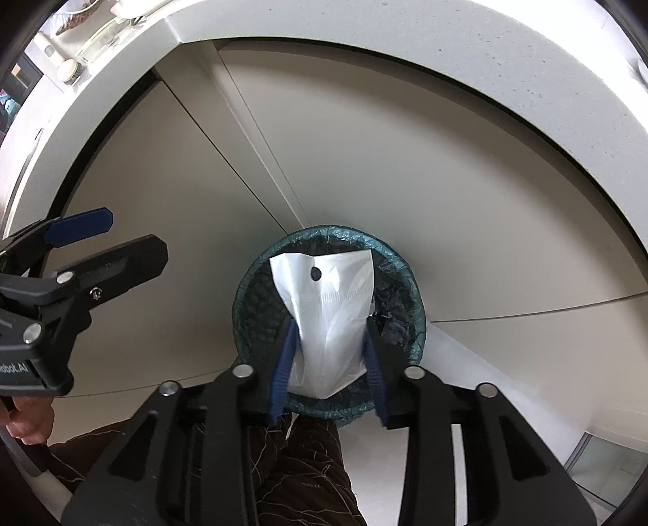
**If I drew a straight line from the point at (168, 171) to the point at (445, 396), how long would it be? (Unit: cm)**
about 30.7 cm

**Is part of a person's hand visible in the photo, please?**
Yes, part of a hand is visible at the left side.

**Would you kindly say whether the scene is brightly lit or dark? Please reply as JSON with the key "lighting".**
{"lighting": "bright"}

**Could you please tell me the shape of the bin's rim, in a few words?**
Round, roughly circular

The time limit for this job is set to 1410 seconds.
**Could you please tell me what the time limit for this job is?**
The time limit for this job is 1410 seconds.

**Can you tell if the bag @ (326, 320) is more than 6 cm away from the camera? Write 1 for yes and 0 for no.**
1

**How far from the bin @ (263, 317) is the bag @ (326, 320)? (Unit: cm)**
about 32.0 cm

